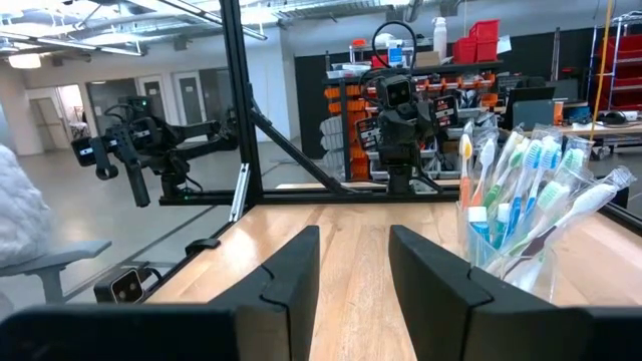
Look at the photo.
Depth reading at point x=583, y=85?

approximately 3.85 m

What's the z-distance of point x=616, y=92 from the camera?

approximately 3.63 m

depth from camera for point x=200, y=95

approximately 4.58 m

